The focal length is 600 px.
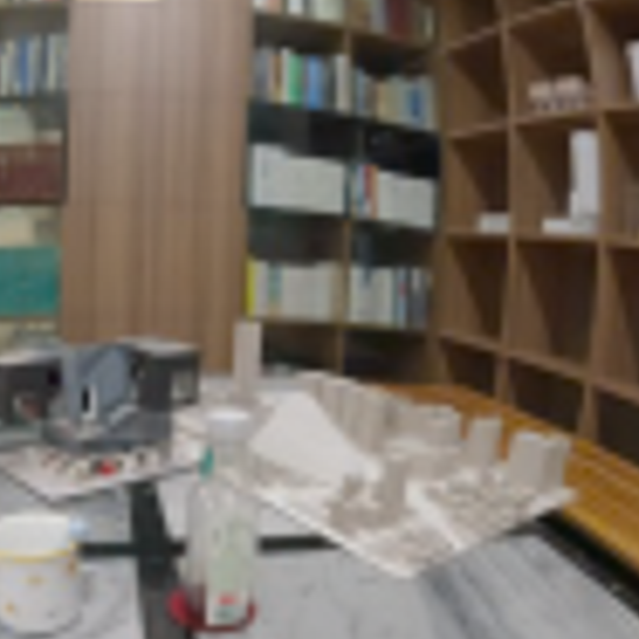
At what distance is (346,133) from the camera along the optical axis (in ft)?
9.448

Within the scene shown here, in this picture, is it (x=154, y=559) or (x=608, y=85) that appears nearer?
(x=154, y=559)

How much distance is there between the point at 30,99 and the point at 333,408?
188.8cm

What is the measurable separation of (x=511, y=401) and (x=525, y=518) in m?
1.636

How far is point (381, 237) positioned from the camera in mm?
3092

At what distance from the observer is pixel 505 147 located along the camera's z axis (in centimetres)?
269.3

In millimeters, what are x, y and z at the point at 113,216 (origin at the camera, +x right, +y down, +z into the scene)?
(-808, -453, 2354)

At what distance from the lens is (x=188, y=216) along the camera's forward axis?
2.460m

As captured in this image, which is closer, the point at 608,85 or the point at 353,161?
the point at 608,85

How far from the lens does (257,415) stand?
134.4 cm

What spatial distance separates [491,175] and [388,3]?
0.995 m

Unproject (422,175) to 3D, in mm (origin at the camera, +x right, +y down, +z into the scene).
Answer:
(556, -772, 3056)

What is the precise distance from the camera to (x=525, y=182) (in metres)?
2.347

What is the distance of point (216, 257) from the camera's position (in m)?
2.515

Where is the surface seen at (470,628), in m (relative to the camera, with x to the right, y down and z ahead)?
(0.173, 0.305, 0.557)

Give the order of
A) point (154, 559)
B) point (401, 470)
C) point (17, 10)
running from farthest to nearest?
point (17, 10) → point (401, 470) → point (154, 559)

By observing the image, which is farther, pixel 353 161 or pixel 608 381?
pixel 353 161

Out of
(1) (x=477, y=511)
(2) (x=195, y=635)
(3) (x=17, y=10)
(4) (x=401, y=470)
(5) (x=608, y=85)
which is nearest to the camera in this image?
(2) (x=195, y=635)

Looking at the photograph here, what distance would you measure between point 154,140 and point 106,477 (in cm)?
187.5

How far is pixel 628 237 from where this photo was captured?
1.766 meters

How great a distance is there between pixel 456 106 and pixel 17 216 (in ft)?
6.833

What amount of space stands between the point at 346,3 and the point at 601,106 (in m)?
1.347

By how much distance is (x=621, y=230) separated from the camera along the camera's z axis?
1.904 m
